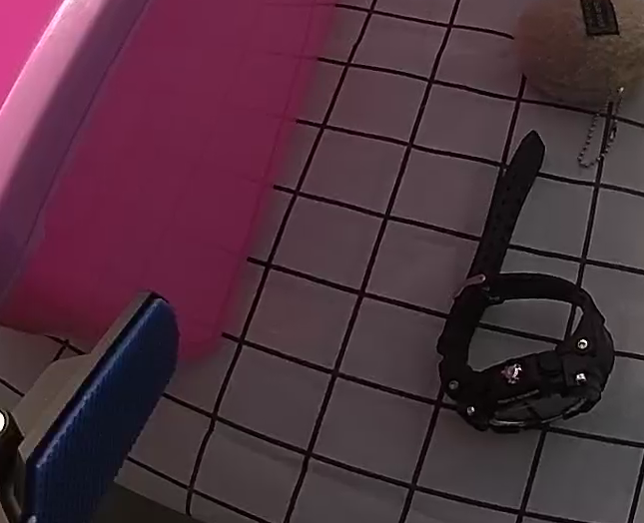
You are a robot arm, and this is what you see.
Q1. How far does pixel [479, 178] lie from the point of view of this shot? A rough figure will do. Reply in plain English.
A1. As far as I can tell, pixel [479, 178] is 11 in from the camera.

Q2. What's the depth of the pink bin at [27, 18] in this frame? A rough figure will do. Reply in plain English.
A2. The pink bin at [27, 18] is at a depth of 14 in.

